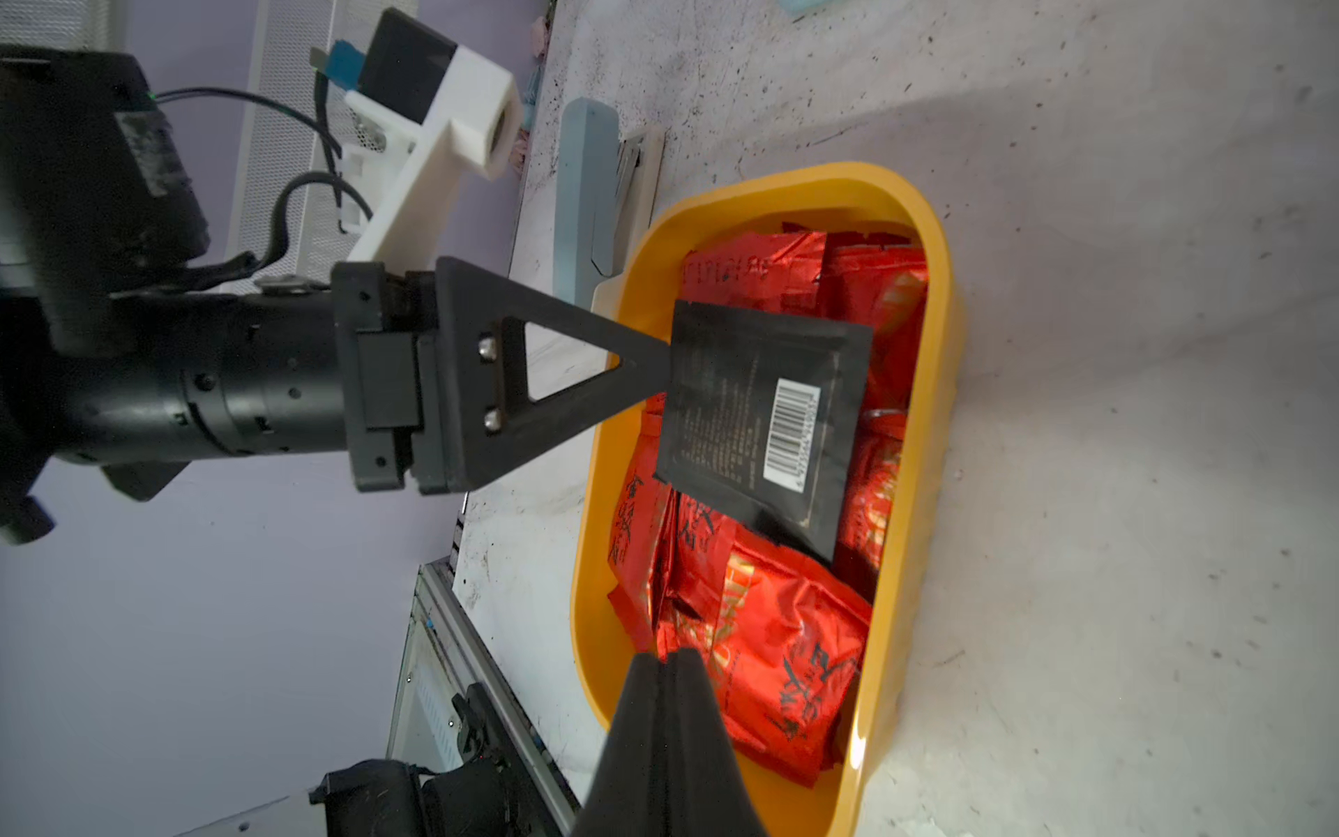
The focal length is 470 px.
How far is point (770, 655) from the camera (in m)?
0.183
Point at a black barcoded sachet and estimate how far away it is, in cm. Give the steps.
Pixel: (764, 393)
Edge pixels: (742, 524), (775, 314)
Apparent size = √((775 - 742)² + (524 - 314)²) = 213 px
Physical size ≈ 7.8 cm
Distance from the camera = focal length × physical size / apparent size = 470 × 7.8 / 213 = 17.2 cm
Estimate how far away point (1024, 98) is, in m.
0.183
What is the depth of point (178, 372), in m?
0.149
